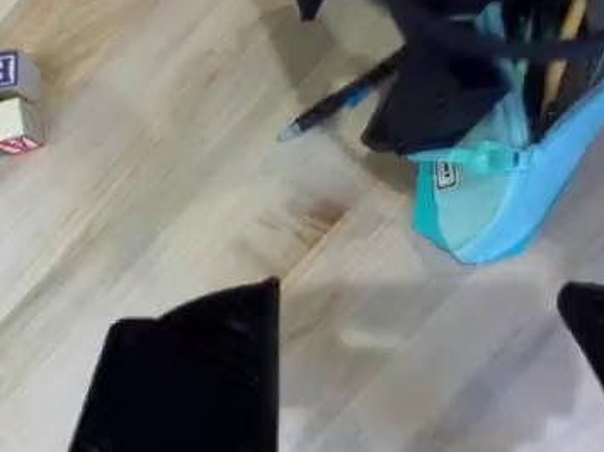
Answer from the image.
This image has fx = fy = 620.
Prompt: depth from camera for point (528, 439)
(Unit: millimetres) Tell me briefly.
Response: The distance from the camera to point (528, 439) is 401 mm.

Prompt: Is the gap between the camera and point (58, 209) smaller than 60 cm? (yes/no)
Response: yes

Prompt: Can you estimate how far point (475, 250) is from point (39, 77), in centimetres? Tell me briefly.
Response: The straight-line distance between point (39, 77) and point (475, 250) is 35.9 cm.

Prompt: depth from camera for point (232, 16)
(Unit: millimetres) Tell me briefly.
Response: Point (232, 16) sits 479 mm from the camera.

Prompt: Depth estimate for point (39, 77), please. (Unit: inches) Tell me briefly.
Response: The z-distance from the camera to point (39, 77) is 19.3 in.

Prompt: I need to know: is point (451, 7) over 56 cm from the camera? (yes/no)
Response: no

